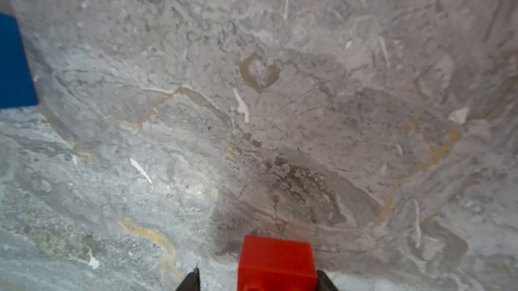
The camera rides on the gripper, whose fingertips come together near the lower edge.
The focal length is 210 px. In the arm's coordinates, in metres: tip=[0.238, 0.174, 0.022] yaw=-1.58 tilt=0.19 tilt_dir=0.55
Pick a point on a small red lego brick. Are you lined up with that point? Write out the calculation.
Small red lego brick: at (276, 285)
Where the gripper would land: (258, 285)
Gap right in the image ≈ 0.008 m
Gap up in the image ≈ 0.007 m
Image right, in the arm's axes = (cos(yaw), sin(yaw)) = (cos(-1.58), sin(-1.58)) = (-0.009, -1.000)
Image up, in the arm's axes = (-sin(yaw), cos(yaw)) = (1.000, -0.009)
Move = gap right × image right + gap up × image up = 0.008 × (-0.009, -1.000) + 0.007 × (1.000, -0.009) = (0.007, -0.008) m
Target = tip + move = (0.238, 0.174) + (0.007, -0.008) = (0.245, 0.166) m
Length of the move = √(0.007² + (-0.008)²) = 0.011 m
Lined up (within 0.02 m)? 0.011 < 0.02, so yes
